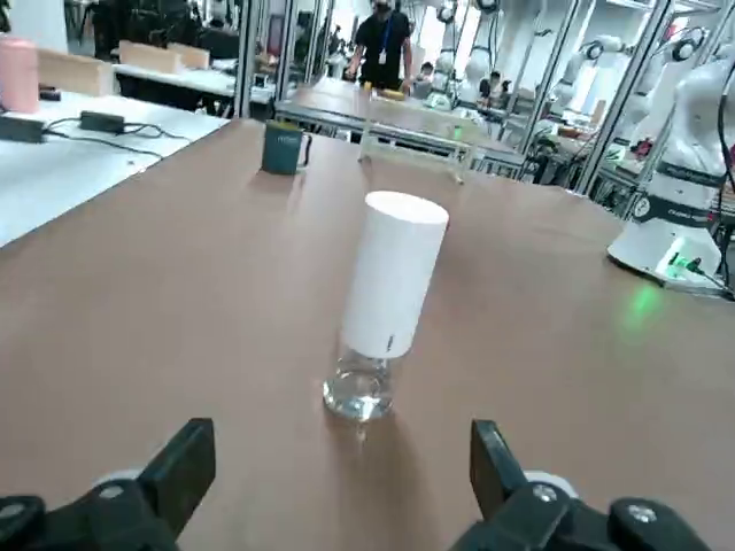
measured depth of the spot at (322, 392) (centimetres): 40
the glassy bottle at pixel (360, 388) camera range (centimetres): 36
the white lid at pixel (393, 277) depth estimate (centimetres): 31
